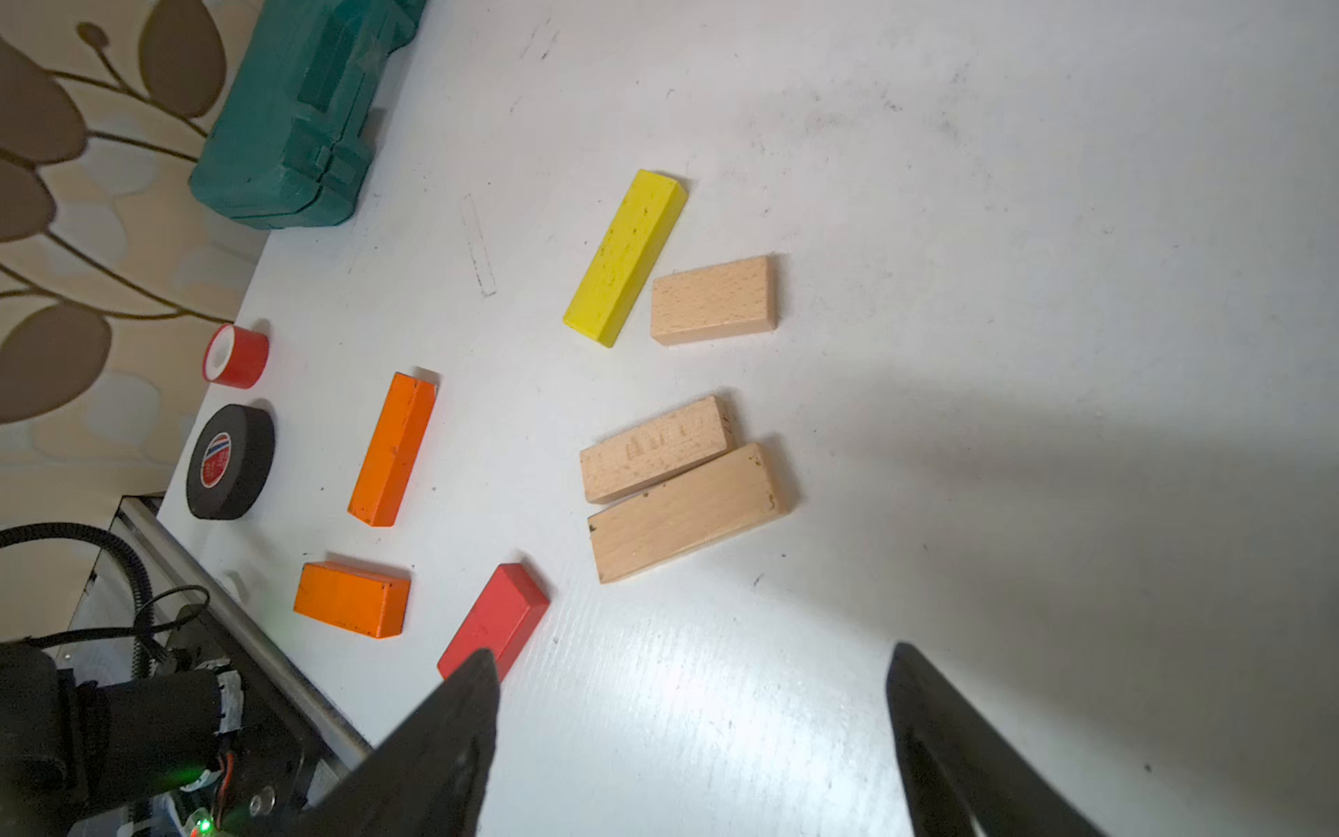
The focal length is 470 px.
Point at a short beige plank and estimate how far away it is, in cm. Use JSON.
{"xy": [715, 298], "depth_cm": 21.9}
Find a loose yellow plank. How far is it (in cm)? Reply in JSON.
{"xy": [623, 257], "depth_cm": 25.0}
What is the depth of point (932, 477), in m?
0.18
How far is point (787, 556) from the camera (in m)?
0.19
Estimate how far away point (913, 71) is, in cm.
21.8
